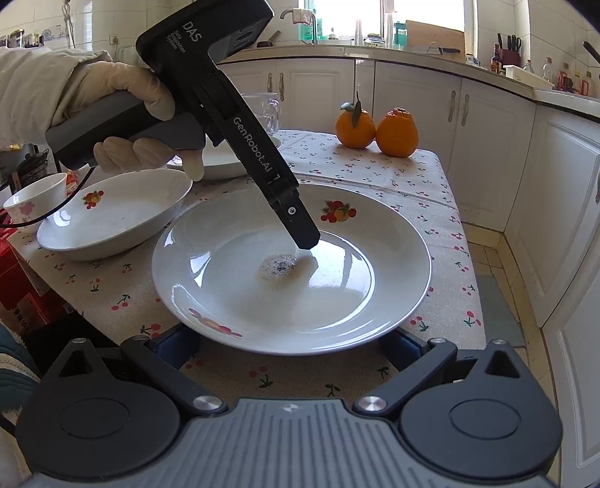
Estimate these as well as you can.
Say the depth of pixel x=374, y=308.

About 14.5 centimetres from the camera.

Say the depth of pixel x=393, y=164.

About 42.0 centimetres from the camera.

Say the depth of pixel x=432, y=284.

About 18.9 centimetres from the camera.

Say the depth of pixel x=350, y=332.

About 13.6 centimetres from the camera.

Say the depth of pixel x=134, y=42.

About 129.7 centimetres from the camera.

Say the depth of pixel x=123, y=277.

About 19.2 centimetres from the camera.

